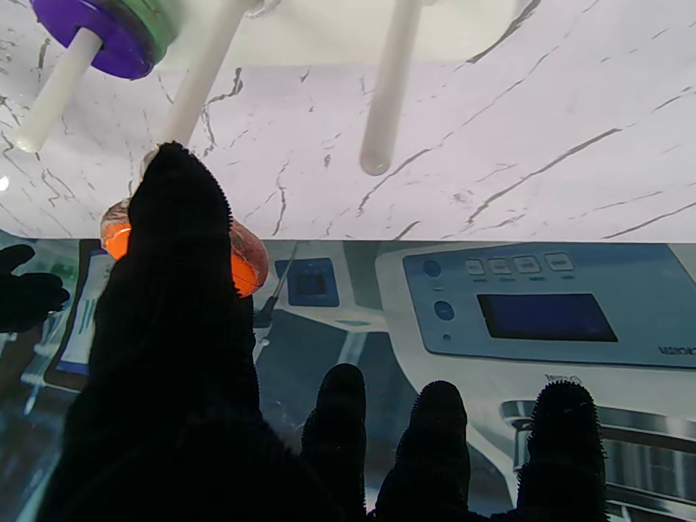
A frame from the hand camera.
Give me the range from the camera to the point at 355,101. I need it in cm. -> 22.9 cm
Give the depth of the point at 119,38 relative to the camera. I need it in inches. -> 6.7 in
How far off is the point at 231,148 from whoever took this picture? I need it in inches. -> 11.8 in
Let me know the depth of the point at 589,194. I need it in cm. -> 25.6 cm
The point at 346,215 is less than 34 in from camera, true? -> yes
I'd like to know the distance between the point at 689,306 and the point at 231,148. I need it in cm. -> 49.0 cm
